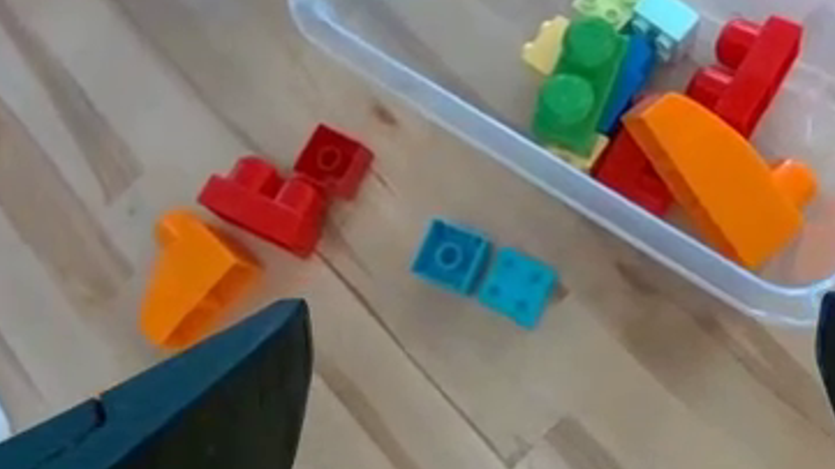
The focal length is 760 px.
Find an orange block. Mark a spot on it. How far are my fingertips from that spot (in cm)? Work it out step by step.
Where the fingertips would meet: at (584, 343), depth ≈ 10.9 cm
Orange block: at (743, 199), depth ≈ 36.2 cm
Ahead = object depth - fingertip depth = 36.2 - 10.9 = 25.3 cm
Right of the fingertips ≈ 10.1 cm
Down from the fingertips ≈ -2.6 cm
Total distance = √(ahead² + right² + down²) = √(25.3² + 10.1² + (-2.6)²) = 27.4 cm
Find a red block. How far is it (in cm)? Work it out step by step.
Position in the image: (271, 204)
Edge pixels: (212, 176), (320, 225)
Apparent size = √((320 - 212)² + (225 - 176)²) = 119 px
True size ≈ 6.6 cm
Depth = focal length × true size / apparent size = 760 × 6.6 / 119 = 42.2 cm
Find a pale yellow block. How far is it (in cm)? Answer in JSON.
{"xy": [544, 49], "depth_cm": 40.8}
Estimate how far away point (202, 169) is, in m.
0.46
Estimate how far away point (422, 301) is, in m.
0.42
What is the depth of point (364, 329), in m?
0.42
